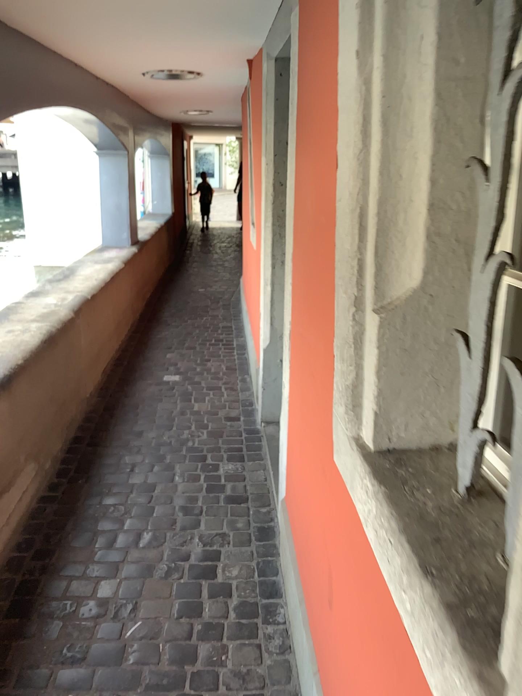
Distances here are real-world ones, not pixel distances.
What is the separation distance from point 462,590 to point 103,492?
7.21ft

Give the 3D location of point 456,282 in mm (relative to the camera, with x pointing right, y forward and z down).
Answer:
(322, 954, -94)

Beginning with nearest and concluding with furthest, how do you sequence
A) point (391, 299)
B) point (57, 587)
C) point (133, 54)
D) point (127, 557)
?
1. point (391, 299)
2. point (57, 587)
3. point (127, 557)
4. point (133, 54)

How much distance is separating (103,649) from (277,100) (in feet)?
7.76

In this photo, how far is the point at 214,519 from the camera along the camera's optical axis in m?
2.47

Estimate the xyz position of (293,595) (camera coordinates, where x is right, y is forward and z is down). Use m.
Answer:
(0.10, 1.80, 0.79)

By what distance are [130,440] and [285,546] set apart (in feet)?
3.91

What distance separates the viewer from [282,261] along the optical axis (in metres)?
2.93

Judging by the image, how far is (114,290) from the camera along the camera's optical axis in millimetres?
4352

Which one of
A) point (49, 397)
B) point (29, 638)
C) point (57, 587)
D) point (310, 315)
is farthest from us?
point (49, 397)

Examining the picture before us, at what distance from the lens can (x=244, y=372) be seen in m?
4.10

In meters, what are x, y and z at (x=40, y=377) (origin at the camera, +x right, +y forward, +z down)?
(-0.99, 2.63, 0.17)

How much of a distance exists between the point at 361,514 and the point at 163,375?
10.4 feet

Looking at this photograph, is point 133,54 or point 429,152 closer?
point 429,152

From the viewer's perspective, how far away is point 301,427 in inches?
62.0

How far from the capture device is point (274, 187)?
2.92 metres

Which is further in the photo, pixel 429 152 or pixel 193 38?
pixel 193 38

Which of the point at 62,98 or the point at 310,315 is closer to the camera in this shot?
the point at 310,315

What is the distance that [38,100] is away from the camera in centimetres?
275

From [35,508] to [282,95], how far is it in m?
2.14

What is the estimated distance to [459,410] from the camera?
33.7 inches

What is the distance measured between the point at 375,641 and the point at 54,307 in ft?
9.28

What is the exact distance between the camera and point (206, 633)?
6.16 ft
